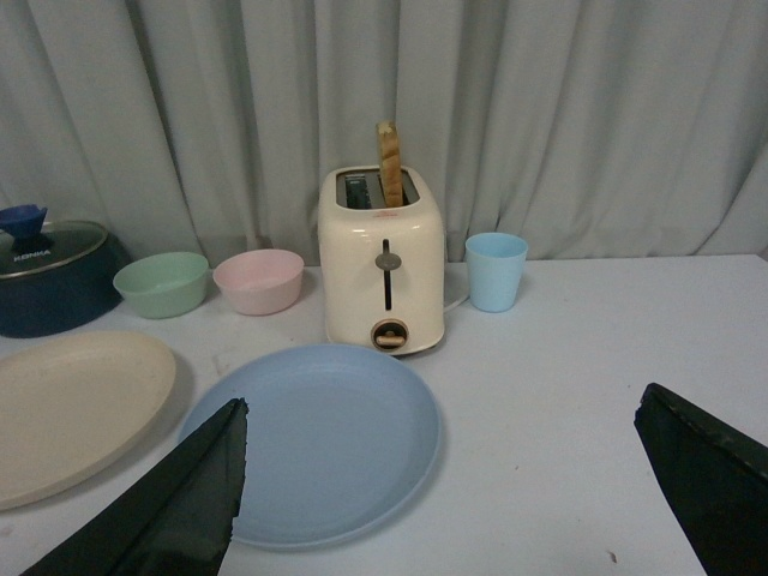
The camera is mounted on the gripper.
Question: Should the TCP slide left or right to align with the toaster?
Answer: left

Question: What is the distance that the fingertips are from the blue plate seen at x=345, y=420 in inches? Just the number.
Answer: 14.3

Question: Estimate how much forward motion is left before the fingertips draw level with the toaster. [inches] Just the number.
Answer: 13.3

